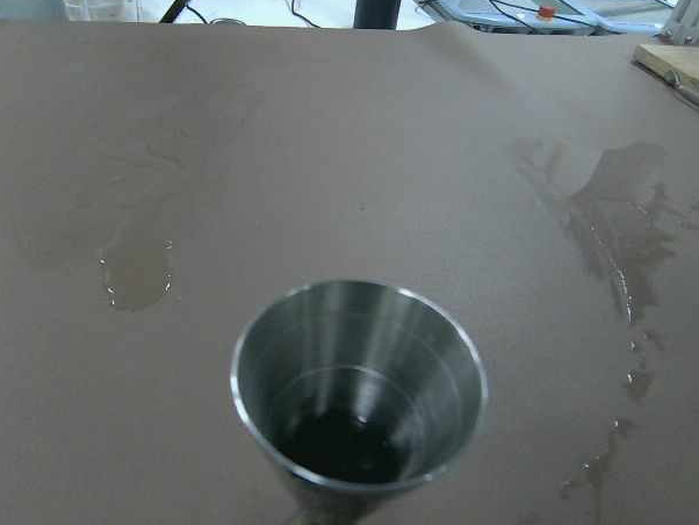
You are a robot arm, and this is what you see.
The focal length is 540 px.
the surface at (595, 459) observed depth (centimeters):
22.7
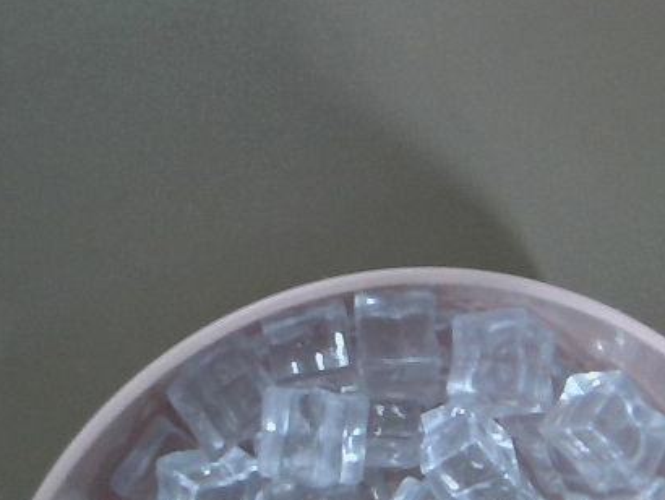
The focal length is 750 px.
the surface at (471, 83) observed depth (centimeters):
26.4
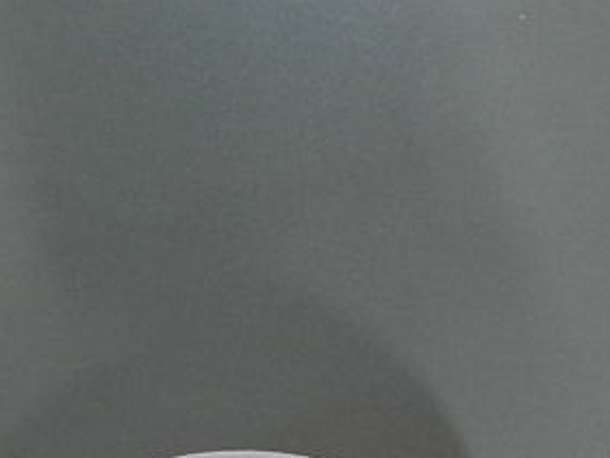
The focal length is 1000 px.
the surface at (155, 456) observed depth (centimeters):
38.1
